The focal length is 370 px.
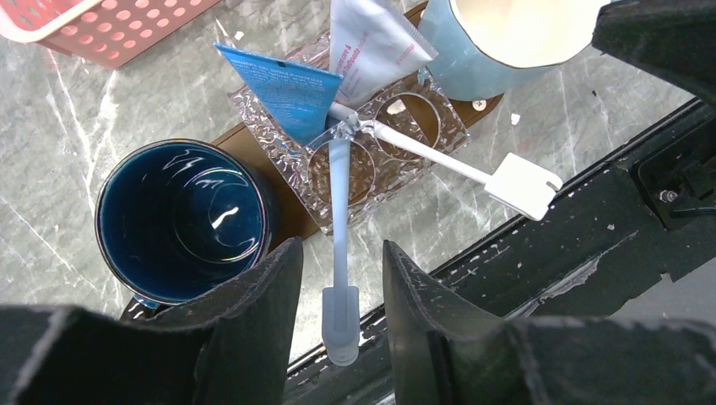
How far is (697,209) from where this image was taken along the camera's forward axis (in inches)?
12.60

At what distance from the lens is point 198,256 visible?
0.263 metres

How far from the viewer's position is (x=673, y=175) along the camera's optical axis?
1.041 ft

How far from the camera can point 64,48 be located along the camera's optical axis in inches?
9.18

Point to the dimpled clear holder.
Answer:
[288,155]

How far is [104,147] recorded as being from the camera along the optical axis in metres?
0.295

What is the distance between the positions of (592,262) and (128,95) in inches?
16.59

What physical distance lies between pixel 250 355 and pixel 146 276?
159 millimetres

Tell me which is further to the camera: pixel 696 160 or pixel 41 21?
pixel 696 160

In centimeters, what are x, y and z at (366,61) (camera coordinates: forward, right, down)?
(15.5, 0.4, -6.1)

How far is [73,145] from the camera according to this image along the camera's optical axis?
0.961 ft

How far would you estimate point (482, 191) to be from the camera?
0.318 meters

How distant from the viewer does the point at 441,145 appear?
0.205m

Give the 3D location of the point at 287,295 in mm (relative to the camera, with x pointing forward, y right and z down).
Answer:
(113, -22, 28)

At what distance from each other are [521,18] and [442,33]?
3.8 cm

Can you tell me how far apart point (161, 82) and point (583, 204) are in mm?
376

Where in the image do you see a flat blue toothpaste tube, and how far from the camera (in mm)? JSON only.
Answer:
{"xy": [282, 89], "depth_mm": 152}

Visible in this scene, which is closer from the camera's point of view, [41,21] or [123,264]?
[123,264]

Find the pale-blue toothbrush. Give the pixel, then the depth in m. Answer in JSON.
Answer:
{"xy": [340, 212], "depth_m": 0.185}

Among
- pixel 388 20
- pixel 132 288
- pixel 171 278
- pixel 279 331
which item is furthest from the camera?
pixel 171 278

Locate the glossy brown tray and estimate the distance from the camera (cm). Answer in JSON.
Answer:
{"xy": [288, 215], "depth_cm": 28.4}
